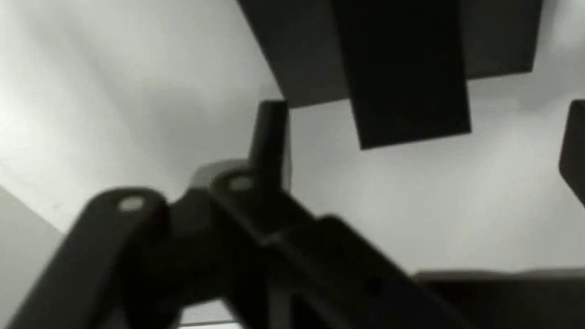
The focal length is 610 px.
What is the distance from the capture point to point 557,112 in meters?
0.194

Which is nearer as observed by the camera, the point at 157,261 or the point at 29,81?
the point at 157,261

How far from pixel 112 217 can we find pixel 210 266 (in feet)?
0.065

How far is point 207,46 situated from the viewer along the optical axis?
6.70 inches

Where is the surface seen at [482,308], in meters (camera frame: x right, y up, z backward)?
(0.028, -0.021, -0.089)

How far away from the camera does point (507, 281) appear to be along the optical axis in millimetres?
94

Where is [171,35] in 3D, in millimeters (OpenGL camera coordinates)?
(-33, 35, -167)

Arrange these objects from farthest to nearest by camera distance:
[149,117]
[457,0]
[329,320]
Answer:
[149,117]
[457,0]
[329,320]

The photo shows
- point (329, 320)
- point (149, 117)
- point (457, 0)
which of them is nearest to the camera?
point (329, 320)

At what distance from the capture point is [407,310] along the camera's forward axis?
0.260 feet

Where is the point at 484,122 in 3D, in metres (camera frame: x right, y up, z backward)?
(0.064, 0.014, -0.199)

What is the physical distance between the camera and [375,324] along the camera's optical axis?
0.077 meters

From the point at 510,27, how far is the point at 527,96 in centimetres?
4.3

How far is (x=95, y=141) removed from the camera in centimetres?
21.0

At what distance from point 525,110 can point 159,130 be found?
0.394ft

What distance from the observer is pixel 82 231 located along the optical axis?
10.7cm

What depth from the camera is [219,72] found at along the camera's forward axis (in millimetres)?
180

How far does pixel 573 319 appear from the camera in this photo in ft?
0.284

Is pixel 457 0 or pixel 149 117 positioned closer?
pixel 457 0

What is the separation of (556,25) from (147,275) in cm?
12.4

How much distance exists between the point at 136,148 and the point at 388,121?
93 mm

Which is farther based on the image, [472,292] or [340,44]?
[340,44]

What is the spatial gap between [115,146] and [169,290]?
111mm
